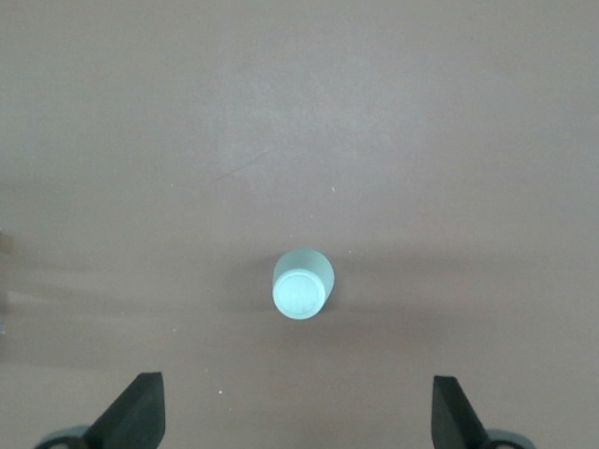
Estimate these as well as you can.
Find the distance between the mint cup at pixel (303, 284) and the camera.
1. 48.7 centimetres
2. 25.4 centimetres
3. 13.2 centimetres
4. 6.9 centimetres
1
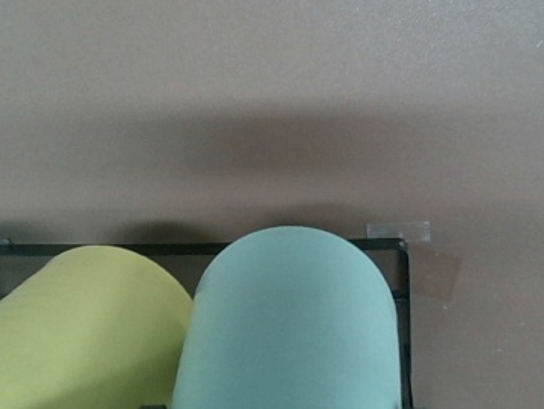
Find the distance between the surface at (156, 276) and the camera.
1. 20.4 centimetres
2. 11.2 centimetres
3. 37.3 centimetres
1
